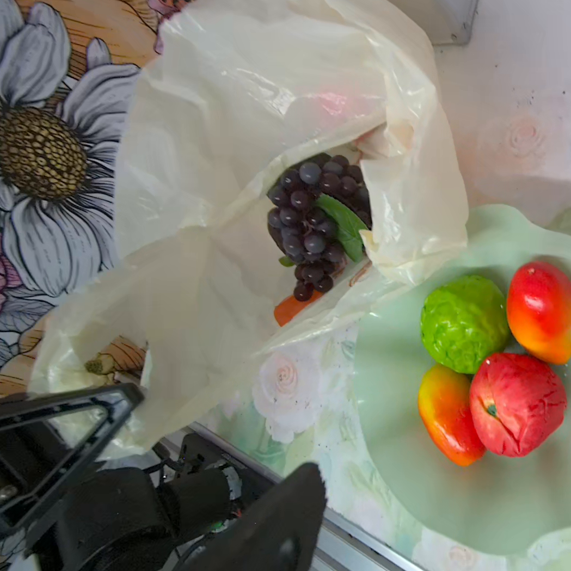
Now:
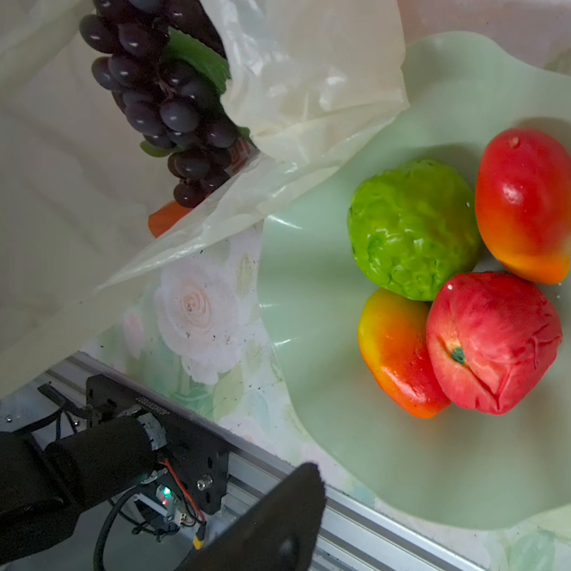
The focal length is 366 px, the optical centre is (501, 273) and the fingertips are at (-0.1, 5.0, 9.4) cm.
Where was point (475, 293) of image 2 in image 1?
[505, 366]
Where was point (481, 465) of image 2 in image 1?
[505, 503]
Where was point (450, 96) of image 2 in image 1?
[491, 239]
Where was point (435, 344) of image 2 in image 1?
[476, 402]
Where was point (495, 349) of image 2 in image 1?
[517, 404]
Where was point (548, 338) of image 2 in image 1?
[555, 401]
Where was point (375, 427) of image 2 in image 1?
[423, 473]
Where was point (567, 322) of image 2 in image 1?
[570, 392]
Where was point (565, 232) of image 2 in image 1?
[566, 328]
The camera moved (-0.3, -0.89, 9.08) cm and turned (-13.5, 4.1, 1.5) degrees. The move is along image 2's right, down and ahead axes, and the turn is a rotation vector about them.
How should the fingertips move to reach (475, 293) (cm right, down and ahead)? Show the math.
In image 1: (505, 366)
Lens distortion: small, but non-square pixels can throw off triangulation
Depth by eye ≈ 17.2 cm
Right of the camera = (x - centre x) · depth / focal length = (475 - 501) · 17.2 / 366 = -1.2 cm
Down from the camera = (y - centre y) · depth / focal length = (293 - 273) · 17.2 / 366 = 0.9 cm
Offset = (right, down, depth) - fingertips = (-1.2, 0.9, 17.2) - (-0.1, 5.0, 9.4) = (-1.1, -4.1, 7.8) cm
Would the fingertips close on that exact spot? no
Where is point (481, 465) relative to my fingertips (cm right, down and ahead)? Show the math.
In image 1: (505, 503)
Lens distortion: small, but non-square pixels can throw off triangulation
Depth by eye ≈ 20.2 cm
Right of the camera ≈ -1.1 cm
Down from the camera ≈ 9.9 cm
Offset = (right, down, depth) - fingertips = (-1.1, 9.9, 20.2) - (-0.1, 5.0, 9.4) = (-1.0, 4.9, 10.8) cm
Would the fingertips close on that exact spot? no
